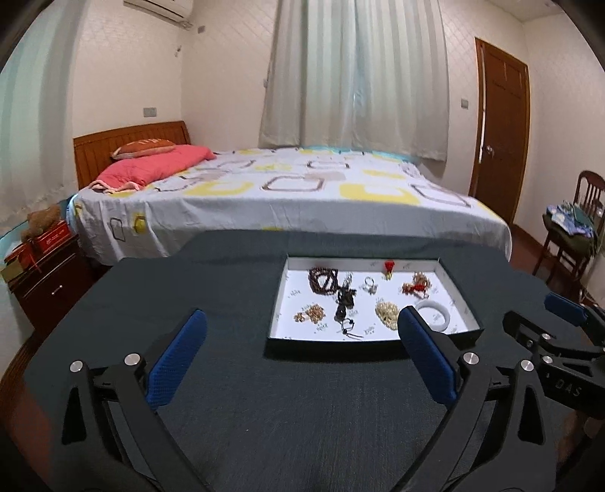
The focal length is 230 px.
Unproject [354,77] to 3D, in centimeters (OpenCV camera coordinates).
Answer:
(41.5, -134.9, 149.2)

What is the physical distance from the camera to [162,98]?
1501 mm

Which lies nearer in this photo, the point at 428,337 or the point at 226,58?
the point at 428,337

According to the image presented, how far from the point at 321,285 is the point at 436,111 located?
6.479ft

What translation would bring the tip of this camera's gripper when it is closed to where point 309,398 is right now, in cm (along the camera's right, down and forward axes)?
(0.8, 14.5, 10.0)

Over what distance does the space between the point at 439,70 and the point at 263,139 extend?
1.731 m

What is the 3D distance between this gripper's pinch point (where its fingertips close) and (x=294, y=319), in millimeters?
230

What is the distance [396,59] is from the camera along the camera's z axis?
4.472 feet

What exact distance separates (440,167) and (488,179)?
0.599 metres

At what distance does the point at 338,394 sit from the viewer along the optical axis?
235mm

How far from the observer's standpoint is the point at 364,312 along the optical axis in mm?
357

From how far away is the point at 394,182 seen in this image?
87.3 cm

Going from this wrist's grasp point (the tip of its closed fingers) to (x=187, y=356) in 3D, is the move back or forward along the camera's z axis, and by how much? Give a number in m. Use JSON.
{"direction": "back", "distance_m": 0.044}

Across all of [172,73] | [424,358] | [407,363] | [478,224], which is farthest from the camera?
[172,73]

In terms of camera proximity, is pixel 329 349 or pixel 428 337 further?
pixel 329 349

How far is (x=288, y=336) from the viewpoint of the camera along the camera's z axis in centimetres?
31.5

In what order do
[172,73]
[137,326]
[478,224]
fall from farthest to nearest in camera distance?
[172,73] → [478,224] → [137,326]

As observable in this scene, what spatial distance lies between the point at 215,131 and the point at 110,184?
1.281m

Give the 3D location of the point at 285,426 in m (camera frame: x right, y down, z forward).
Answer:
(-0.019, 0.199, 0.198)

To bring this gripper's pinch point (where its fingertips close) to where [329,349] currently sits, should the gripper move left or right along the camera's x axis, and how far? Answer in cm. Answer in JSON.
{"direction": "right", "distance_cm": 3.3}

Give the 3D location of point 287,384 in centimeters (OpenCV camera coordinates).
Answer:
(-1.9, 17.0, 24.8)

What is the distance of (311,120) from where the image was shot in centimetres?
171.2

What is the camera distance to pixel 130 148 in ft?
3.434

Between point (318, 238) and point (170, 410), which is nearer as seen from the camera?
point (170, 410)

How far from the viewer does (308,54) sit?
4.695 ft

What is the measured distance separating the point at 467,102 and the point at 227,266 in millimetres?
2375

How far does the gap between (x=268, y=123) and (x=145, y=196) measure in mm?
1366
